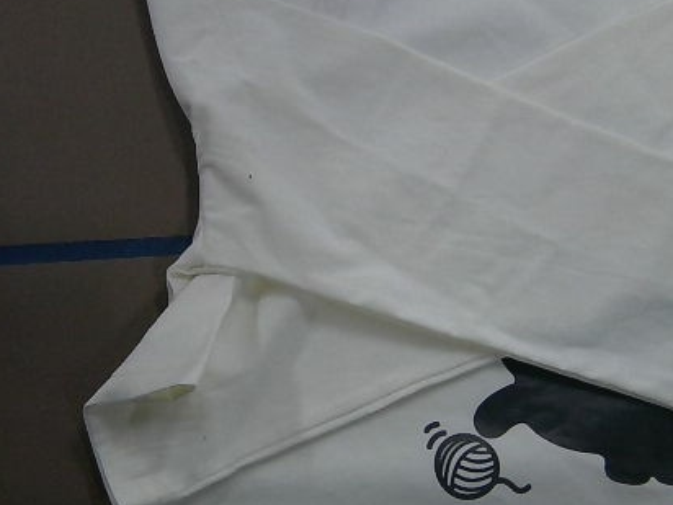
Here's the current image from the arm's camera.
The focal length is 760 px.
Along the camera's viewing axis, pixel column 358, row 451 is 361 millimeters out.
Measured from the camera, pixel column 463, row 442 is 367 millimeters away.
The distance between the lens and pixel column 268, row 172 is 398 millimeters.
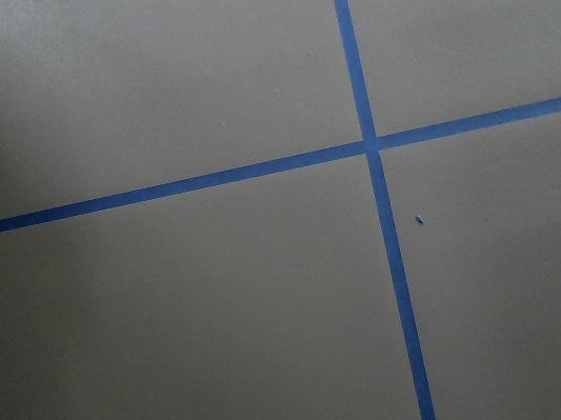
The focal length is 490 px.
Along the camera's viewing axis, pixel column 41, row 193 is 392 millimeters out.
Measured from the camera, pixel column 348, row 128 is 367 millimeters away.
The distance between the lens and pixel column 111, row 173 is 386 millimeters.
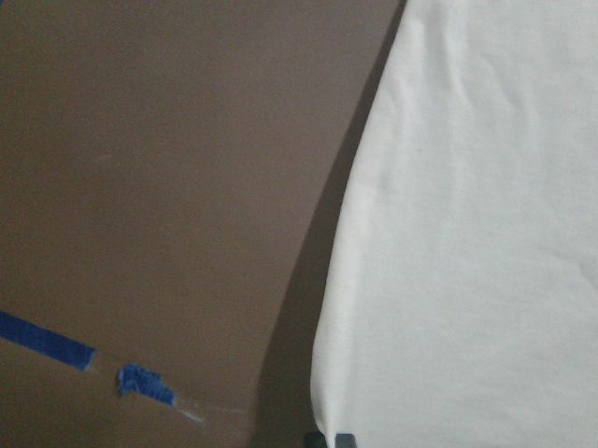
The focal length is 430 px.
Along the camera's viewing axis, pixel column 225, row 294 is 174 millimeters out.
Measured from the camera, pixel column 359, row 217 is 173 millimeters away.
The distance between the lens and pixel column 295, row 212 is 174 millimeters.
